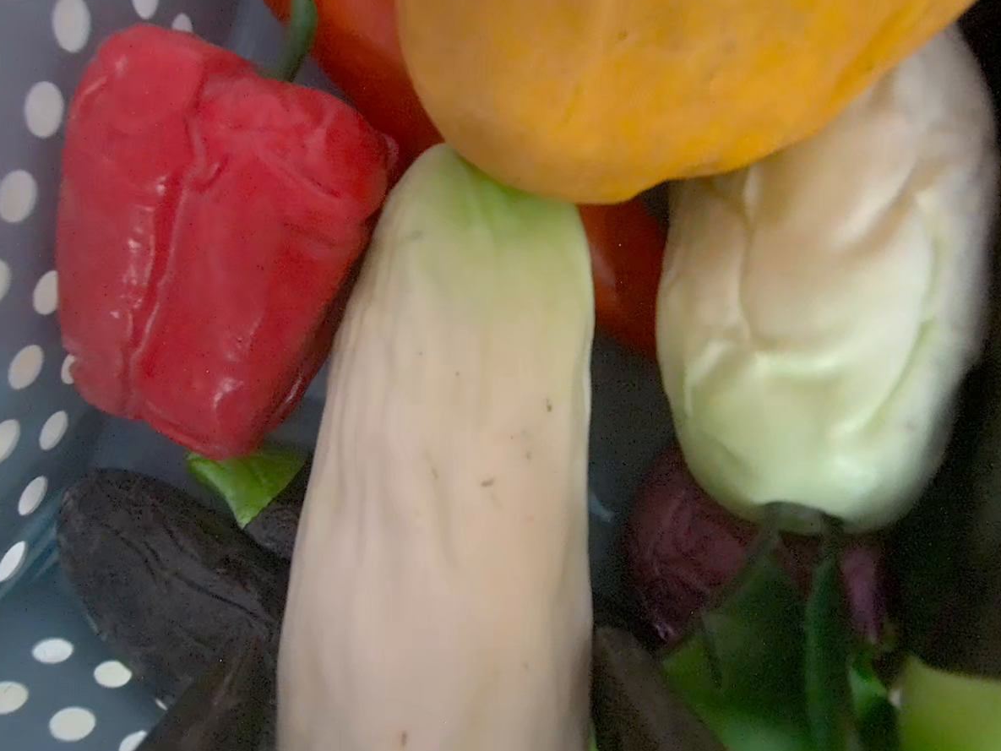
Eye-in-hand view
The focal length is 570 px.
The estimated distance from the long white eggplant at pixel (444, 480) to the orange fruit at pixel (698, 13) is 2.4 inches.
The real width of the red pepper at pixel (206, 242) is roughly 2.0 inches.
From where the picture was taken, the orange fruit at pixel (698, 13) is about 2.5 inches away.
